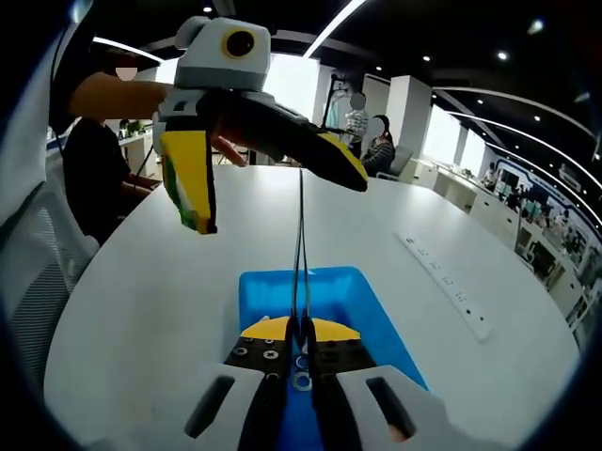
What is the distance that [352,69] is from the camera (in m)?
1.34

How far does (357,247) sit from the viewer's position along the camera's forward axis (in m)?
0.33

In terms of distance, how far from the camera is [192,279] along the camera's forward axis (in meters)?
0.21

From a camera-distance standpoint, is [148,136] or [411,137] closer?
[148,136]

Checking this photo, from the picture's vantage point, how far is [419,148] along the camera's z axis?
353.8 cm

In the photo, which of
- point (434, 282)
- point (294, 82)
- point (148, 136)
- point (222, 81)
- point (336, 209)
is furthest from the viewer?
point (294, 82)

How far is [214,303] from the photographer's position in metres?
0.19

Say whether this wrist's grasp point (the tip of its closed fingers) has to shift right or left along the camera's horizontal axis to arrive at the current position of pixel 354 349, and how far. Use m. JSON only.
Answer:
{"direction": "right", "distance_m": 0.018}

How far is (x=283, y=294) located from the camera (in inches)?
7.48

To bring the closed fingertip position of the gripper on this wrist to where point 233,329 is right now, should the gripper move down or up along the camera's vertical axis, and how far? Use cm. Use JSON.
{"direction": "down", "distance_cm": 3.7}

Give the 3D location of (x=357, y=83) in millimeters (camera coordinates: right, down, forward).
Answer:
(495, -1305, 1366)

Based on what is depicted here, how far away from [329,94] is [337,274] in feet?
6.38

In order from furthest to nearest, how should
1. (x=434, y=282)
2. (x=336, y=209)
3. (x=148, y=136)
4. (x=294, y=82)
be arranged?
(x=294, y=82)
(x=148, y=136)
(x=336, y=209)
(x=434, y=282)

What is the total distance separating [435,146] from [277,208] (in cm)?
524.5

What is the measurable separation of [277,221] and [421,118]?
4478 mm

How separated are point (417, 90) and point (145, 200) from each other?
4.64 metres

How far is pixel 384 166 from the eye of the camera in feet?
6.41

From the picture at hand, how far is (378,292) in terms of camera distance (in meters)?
0.24

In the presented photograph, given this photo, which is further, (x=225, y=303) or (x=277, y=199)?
(x=277, y=199)

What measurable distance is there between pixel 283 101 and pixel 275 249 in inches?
164.54

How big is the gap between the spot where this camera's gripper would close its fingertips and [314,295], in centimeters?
7.8

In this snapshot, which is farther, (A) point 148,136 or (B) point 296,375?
(A) point 148,136

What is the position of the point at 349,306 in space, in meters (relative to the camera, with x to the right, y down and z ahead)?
(0.051, 0.084, 0.200)

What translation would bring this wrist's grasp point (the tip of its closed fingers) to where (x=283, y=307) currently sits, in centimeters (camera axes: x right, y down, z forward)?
(-2.4, 2.0, 7.2)

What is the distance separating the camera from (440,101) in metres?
3.28

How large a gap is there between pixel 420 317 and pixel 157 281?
0.34m

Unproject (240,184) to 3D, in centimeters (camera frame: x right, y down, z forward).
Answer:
(-16.8, -12.2, 51.2)
